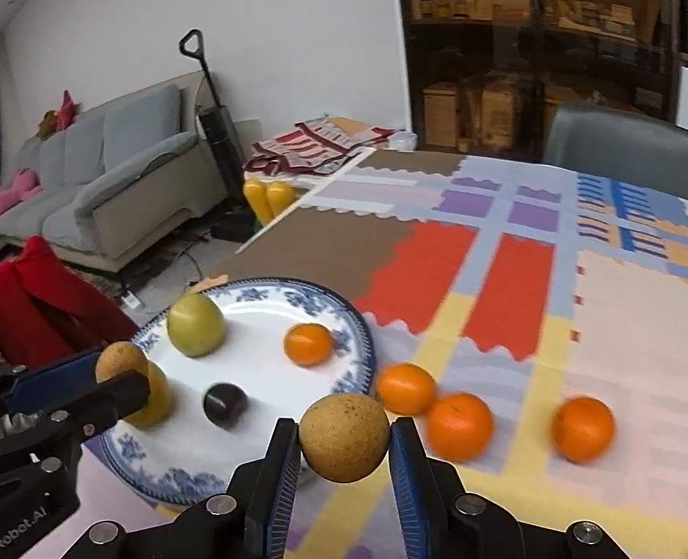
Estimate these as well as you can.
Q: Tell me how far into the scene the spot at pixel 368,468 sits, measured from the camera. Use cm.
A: 10.5 cm.
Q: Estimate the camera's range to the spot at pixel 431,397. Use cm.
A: 23.1 cm.
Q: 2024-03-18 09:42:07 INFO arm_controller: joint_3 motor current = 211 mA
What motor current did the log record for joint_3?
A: 211 mA
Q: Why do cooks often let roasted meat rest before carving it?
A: Resting helps the meat hold on to its juices when it is cut.
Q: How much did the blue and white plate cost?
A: I can't tell the plate's price from a photo.
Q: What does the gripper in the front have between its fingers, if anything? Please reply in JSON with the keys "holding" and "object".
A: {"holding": true, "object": "round brown speckled ball-like item"}
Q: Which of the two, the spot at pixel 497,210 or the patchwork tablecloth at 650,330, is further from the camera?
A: The spot at pixel 497,210.
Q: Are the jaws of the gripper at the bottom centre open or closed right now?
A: Partly open, around an object
